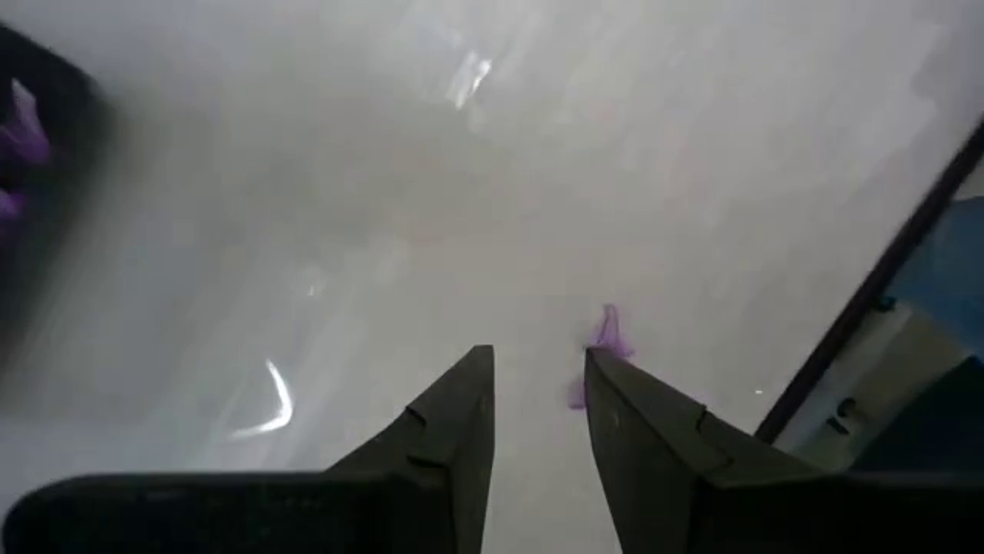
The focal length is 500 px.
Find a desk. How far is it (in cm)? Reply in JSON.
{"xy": [462, 200], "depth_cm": 19.7}
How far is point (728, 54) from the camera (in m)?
0.203
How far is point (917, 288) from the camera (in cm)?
26.6
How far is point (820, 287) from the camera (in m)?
0.254
